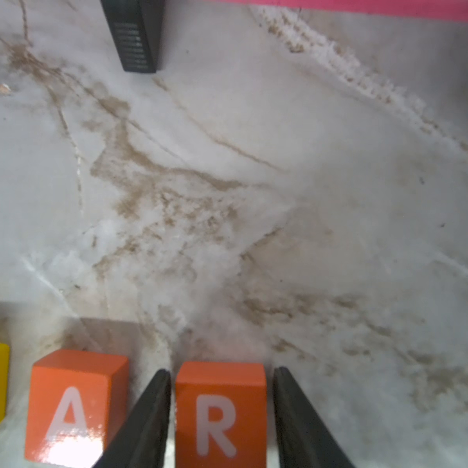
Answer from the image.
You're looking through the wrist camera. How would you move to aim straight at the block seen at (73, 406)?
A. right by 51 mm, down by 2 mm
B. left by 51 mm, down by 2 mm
B.

